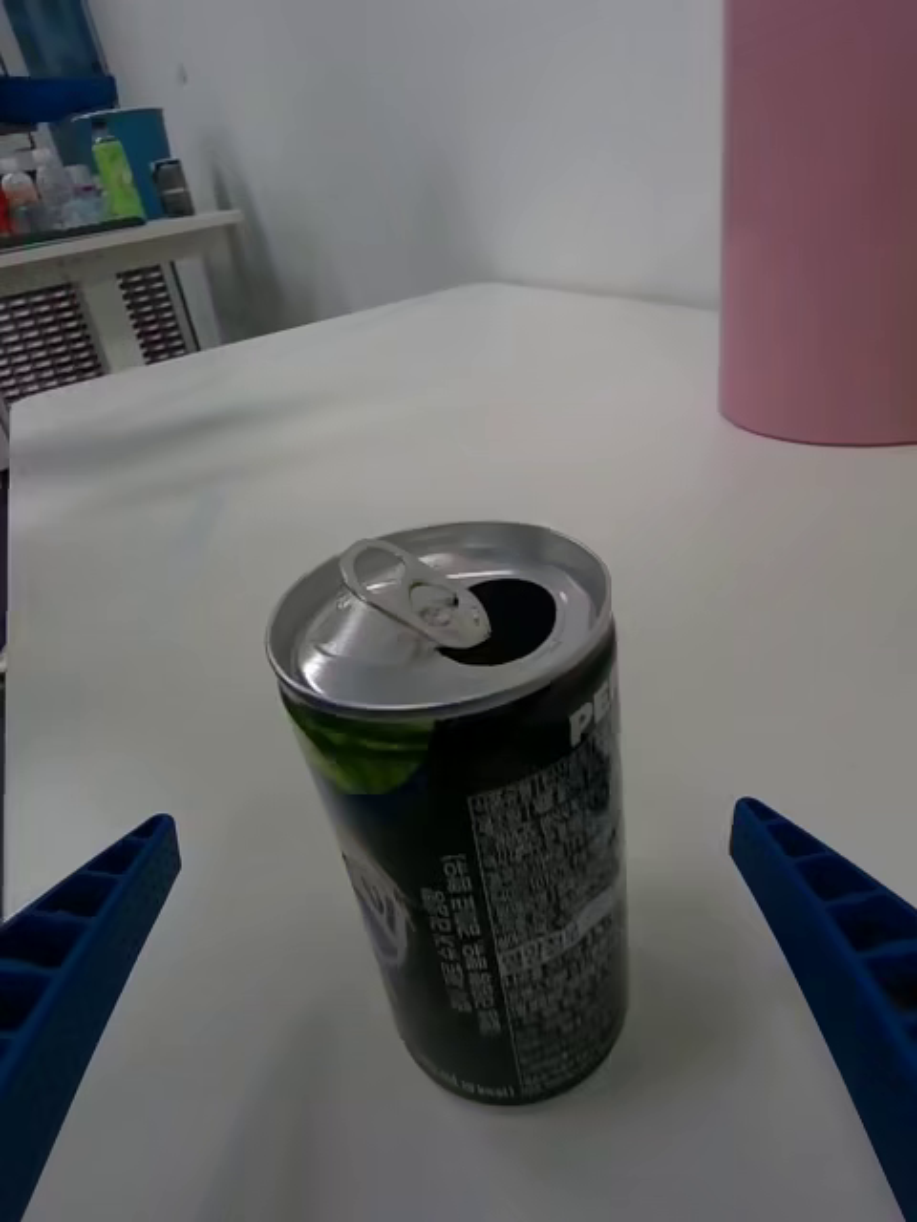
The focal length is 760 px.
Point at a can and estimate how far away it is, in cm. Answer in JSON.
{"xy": [469, 841], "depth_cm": 10.3}
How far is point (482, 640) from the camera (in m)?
0.107
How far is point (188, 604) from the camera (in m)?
0.352
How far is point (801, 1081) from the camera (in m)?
0.144
